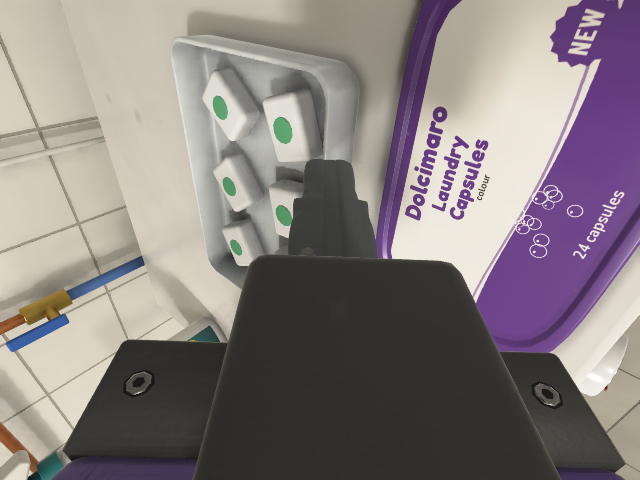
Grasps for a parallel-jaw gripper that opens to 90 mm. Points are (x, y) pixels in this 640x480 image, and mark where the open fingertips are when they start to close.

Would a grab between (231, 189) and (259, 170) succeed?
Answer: Yes

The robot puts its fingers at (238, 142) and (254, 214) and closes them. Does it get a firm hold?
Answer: Yes

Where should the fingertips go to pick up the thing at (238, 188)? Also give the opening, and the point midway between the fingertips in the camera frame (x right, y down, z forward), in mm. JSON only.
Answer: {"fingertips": [[228, 151], [261, 210]], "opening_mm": 54, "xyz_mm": [-60, -47, 282]}

